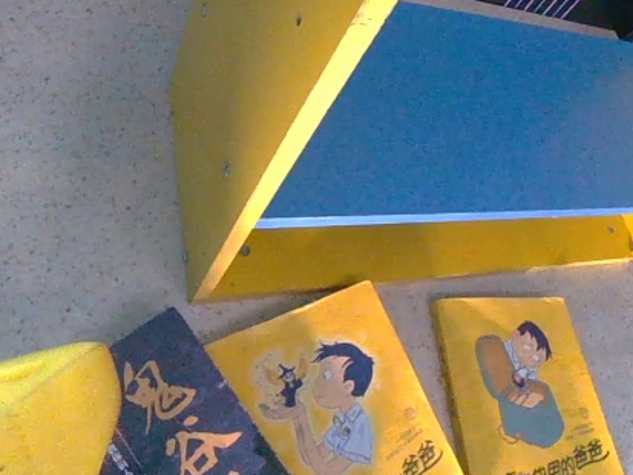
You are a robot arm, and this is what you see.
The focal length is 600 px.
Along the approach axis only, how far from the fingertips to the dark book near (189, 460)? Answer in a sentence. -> Along where the gripper points, the separation between its tips and the dark book near (189, 460) is 172 millimetres.
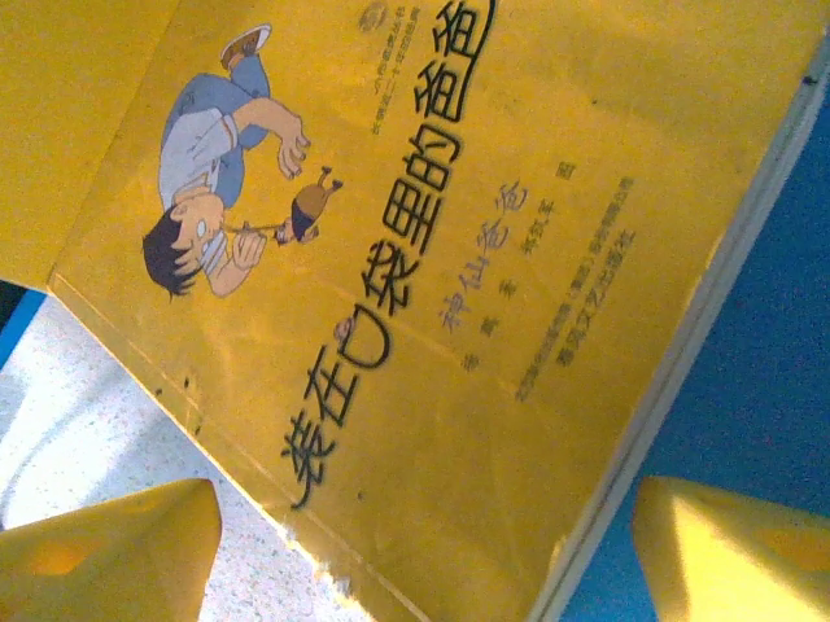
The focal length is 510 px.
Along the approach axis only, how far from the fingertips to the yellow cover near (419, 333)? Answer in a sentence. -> Along where the gripper points, the separation between its tips and the yellow cover near (419, 333) is 28 millimetres.
